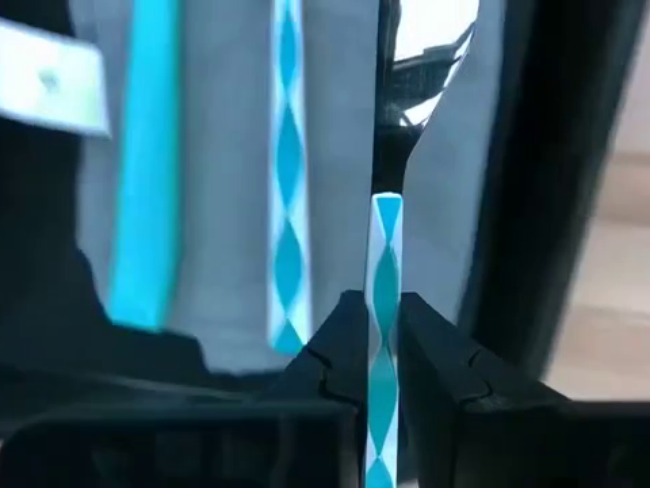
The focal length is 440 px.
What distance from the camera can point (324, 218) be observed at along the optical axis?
0.152m

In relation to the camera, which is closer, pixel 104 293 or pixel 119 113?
pixel 119 113

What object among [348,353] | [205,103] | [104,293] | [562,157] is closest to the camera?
[348,353]

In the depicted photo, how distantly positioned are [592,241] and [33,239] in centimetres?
20.7

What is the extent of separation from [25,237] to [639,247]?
0.226m

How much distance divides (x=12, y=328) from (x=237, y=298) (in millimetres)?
103

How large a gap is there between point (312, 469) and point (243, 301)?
0.137m

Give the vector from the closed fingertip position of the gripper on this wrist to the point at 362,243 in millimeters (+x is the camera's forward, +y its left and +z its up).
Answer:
(43, 3, 19)

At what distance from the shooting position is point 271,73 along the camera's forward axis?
5.45 inches

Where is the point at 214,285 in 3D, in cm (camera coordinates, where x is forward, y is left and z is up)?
(16.9, 4.2, -1.6)

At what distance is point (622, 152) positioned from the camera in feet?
0.446

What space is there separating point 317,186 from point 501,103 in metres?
0.064

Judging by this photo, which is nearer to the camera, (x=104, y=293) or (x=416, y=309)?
(x=416, y=309)

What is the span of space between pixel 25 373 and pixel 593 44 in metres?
0.243

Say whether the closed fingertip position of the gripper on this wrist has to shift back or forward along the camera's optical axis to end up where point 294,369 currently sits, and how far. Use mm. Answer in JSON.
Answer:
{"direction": "back", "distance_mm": 39}

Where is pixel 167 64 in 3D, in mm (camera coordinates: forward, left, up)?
(137, 48, 55)

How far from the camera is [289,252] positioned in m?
0.146

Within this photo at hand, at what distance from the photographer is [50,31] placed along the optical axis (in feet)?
0.472

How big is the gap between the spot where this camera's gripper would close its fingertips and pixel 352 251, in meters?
0.048

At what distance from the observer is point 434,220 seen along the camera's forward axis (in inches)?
5.71

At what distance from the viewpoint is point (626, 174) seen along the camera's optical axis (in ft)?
0.452

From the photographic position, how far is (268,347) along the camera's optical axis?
0.172 m

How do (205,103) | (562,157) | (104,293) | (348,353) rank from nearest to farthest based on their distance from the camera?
(348,353) → (562,157) → (205,103) → (104,293)

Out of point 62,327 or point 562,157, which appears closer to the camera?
point 562,157

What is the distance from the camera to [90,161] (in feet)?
0.525

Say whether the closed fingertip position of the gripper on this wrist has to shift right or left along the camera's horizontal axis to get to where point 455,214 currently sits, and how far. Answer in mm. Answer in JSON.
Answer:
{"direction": "right", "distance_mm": 27}

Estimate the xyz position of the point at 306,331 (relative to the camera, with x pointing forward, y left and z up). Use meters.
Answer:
(0.153, 0.006, -0.030)
